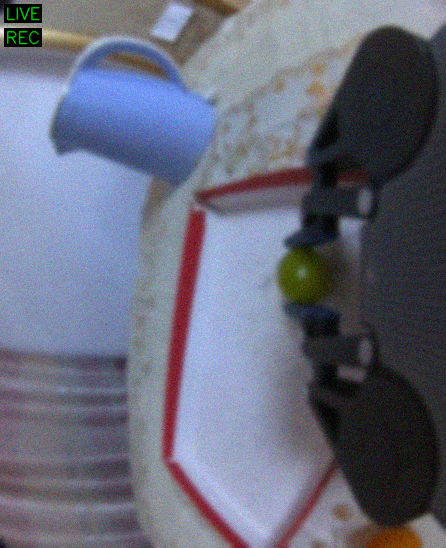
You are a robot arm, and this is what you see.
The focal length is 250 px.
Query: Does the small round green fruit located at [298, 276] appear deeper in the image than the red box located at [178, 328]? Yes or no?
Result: no
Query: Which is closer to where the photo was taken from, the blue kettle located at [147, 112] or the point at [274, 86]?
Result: point at [274, 86]
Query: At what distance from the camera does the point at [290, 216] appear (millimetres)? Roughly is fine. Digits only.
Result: 188
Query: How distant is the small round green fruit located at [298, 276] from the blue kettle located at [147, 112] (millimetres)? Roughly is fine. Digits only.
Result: 302
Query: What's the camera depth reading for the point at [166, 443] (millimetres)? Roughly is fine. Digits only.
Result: 249
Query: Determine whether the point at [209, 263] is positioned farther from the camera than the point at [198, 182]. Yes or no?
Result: no
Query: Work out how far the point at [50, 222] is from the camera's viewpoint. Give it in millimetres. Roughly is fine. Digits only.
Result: 752
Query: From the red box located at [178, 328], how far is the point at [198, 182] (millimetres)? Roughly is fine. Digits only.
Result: 193
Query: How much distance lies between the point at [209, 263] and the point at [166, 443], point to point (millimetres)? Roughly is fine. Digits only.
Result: 215
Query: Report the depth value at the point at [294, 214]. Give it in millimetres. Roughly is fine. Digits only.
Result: 185
